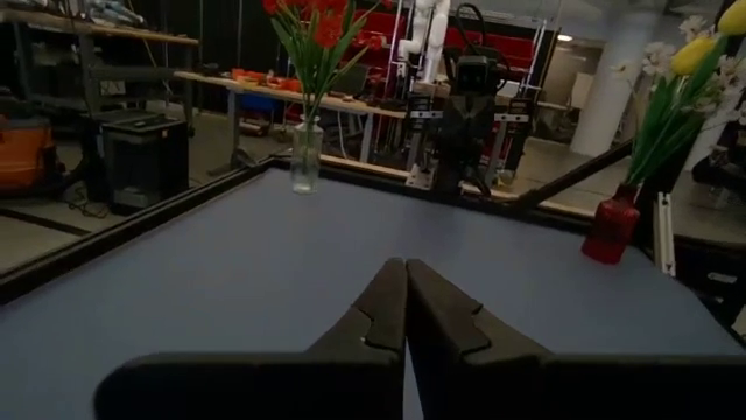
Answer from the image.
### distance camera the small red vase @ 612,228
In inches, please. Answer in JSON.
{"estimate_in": 23.1}

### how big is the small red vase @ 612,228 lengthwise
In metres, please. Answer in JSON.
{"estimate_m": 0.125}

